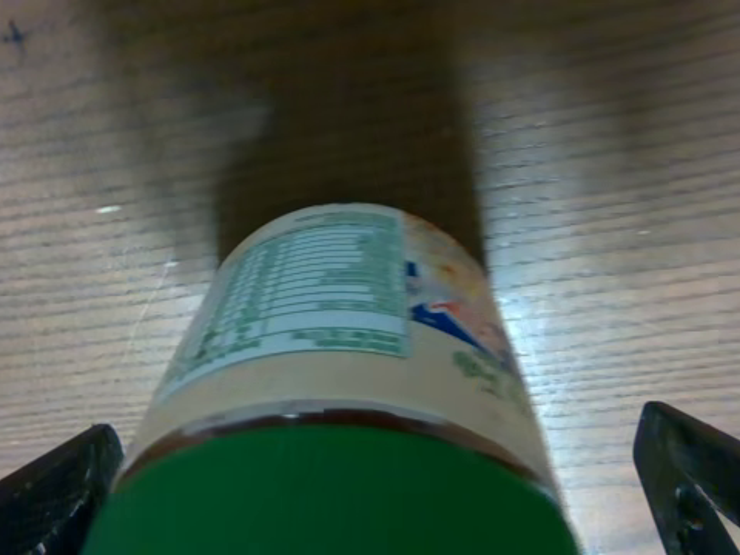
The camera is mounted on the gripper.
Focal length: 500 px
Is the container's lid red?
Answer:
No, the lid is green.
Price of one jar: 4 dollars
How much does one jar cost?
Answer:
One jar costs 4 dollars.
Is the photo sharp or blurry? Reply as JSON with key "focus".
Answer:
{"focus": "blurry"}
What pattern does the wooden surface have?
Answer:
Thin dark grain lines
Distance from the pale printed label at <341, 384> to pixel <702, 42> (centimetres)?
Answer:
9.0 centimeters
